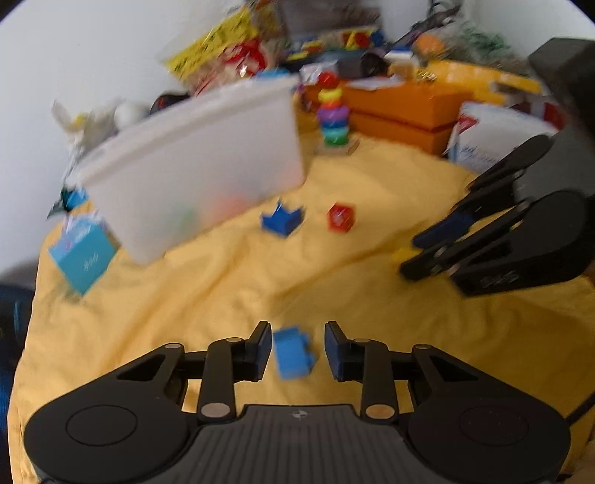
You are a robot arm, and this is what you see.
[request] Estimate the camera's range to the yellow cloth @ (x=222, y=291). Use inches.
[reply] Close to 9.4 inches.
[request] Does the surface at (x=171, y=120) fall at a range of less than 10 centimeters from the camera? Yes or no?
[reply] no
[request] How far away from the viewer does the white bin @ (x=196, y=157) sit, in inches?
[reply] Its depth is about 10.4 inches.
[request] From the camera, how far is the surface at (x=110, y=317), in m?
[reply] It's about 0.229 meters away.
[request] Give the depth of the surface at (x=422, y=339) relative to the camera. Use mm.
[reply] It's about 166 millimeters away.
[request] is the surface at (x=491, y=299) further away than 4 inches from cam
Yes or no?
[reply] yes
